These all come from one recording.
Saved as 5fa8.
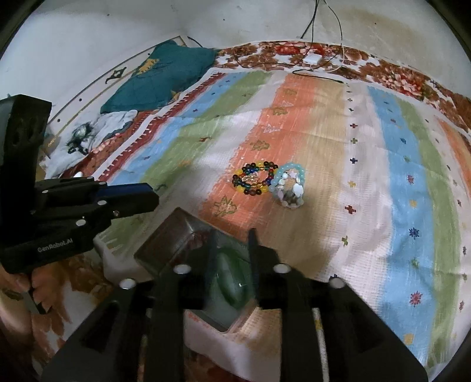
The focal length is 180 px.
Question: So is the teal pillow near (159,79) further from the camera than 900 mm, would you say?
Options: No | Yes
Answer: No

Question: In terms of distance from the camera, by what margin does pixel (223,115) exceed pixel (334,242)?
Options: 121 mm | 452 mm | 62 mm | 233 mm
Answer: 233 mm

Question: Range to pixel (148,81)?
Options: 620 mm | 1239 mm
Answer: 620 mm

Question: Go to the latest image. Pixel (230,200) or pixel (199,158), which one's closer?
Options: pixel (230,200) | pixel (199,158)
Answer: pixel (230,200)

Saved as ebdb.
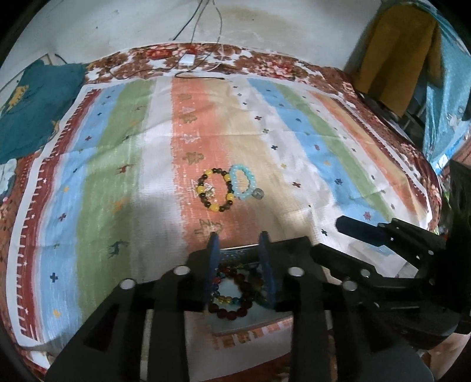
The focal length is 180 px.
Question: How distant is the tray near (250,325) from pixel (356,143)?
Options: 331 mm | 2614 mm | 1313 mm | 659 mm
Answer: 659 mm

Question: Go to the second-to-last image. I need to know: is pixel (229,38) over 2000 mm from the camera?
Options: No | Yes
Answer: No

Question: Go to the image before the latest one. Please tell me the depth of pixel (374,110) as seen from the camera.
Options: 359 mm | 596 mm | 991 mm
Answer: 359 mm

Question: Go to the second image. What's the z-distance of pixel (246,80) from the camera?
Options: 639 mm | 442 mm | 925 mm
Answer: 639 mm

